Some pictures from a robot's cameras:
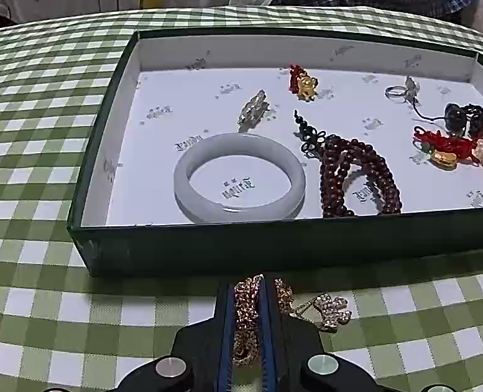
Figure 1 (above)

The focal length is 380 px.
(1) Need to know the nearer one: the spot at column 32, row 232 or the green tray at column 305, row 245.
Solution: The green tray at column 305, row 245
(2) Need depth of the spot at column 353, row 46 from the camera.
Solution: 308 mm
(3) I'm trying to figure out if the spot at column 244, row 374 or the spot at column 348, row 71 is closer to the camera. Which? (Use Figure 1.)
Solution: The spot at column 244, row 374
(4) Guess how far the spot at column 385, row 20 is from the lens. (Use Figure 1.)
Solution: 504 mm
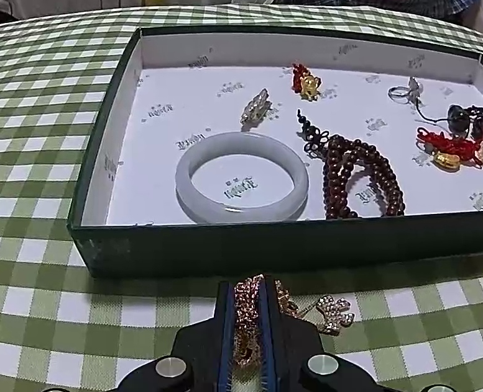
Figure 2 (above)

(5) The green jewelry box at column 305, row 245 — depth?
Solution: 151 mm
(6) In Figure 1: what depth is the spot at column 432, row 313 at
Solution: 154 mm
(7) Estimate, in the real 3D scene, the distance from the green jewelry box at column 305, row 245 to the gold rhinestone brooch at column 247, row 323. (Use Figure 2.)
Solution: 41 mm
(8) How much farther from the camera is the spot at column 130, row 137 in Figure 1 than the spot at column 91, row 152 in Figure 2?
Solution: 65 mm
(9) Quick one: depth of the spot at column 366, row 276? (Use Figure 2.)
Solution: 168 mm
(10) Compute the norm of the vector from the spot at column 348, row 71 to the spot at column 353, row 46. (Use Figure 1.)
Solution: 24 mm
